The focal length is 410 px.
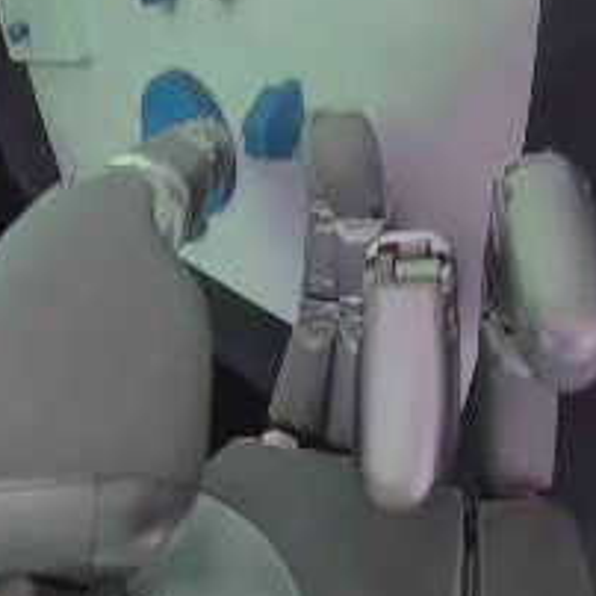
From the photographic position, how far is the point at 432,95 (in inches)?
4.55

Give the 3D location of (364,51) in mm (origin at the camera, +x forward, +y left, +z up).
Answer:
(119, -23, 63)

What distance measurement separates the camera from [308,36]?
0.417 ft

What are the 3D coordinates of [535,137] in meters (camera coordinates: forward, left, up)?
(0.105, -0.072, 0.035)

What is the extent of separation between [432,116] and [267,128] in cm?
5.5

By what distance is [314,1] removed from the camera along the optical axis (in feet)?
0.385

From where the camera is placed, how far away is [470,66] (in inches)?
4.07

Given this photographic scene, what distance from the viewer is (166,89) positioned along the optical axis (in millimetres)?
166

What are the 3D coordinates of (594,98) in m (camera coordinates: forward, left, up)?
(0.088, -0.084, 0.040)

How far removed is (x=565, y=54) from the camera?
87 mm

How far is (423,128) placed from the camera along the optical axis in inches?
4.87

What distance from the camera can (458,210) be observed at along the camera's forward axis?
13.3 cm

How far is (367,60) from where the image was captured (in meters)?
0.121
